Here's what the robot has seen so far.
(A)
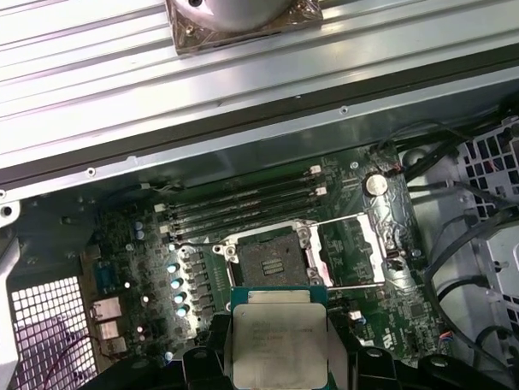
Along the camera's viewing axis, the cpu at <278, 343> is 15.3 centimeters out.
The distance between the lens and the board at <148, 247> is 32.3 centimeters.
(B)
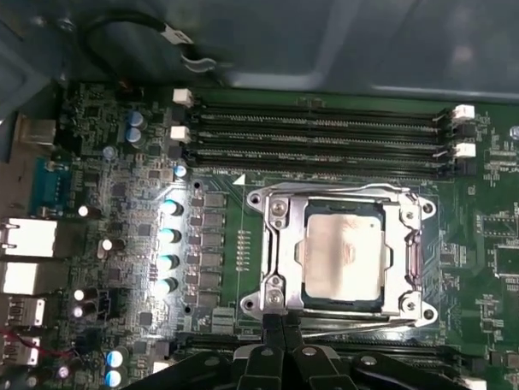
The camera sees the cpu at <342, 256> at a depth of 17.3 centimeters.
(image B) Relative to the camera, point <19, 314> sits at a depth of 15.9 centimeters.
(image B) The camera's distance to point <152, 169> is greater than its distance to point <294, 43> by 2.9 centimeters.
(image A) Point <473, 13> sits 35.3 centimeters from the camera.
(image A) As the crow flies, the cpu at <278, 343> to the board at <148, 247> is 20.5 centimeters.
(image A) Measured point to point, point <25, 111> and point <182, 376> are 36.8 centimeters apart.
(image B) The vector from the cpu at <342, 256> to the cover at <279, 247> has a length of 3.2 centimeters.
